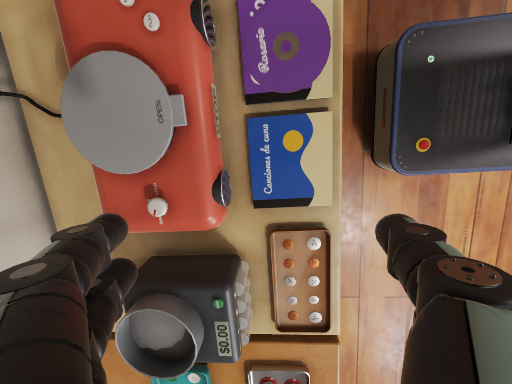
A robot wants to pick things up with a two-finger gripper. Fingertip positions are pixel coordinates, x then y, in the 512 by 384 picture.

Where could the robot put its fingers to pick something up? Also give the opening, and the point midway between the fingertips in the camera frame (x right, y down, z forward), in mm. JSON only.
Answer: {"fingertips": [[151, 190], [171, 218]], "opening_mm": 47, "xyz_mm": [-129, 17, 326]}

